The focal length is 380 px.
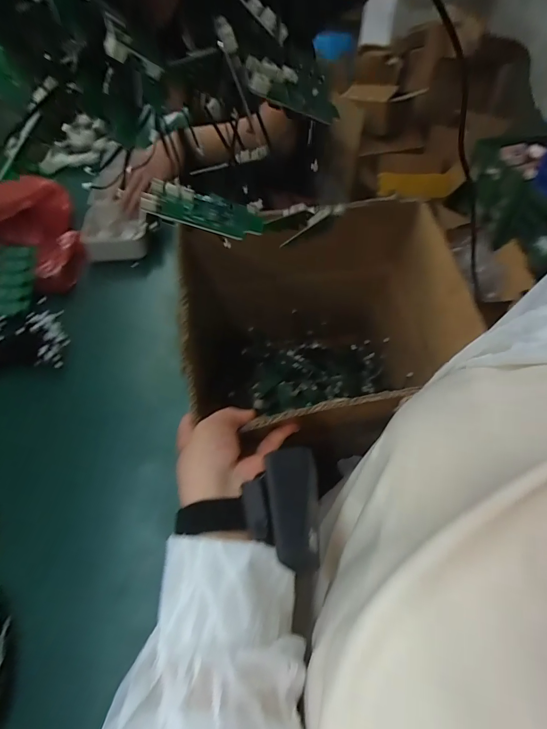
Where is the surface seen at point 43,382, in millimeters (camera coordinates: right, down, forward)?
(-306, 24, 500)

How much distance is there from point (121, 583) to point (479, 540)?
31.4cm

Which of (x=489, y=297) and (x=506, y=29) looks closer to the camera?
(x=506, y=29)

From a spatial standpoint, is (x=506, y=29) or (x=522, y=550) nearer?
(x=522, y=550)

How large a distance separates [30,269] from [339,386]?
19.72 inches

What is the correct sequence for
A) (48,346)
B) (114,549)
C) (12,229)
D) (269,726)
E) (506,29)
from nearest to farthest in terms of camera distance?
(269,726)
(506,29)
(114,549)
(48,346)
(12,229)

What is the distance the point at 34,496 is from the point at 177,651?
0.27 m

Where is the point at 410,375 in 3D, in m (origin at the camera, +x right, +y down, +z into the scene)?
(0.200, 0.016, 0.549)

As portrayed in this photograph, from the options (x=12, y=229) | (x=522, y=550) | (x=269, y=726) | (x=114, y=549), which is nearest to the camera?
(x=522, y=550)

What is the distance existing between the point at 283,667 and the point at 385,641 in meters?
0.06

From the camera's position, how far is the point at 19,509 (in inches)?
14.93

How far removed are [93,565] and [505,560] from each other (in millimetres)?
347

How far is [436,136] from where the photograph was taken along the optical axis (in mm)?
1232

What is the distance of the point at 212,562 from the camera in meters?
0.22

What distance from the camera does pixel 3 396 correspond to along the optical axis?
470mm

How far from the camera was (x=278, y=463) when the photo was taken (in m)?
0.24

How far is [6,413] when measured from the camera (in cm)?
45.4

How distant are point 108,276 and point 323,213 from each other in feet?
1.52

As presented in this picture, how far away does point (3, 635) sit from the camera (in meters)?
0.30

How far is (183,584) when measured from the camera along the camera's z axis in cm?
22.0

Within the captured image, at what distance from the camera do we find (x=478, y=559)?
165mm

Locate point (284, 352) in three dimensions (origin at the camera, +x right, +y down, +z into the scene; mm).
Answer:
(20, -23, 680)

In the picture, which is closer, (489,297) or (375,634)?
(375,634)
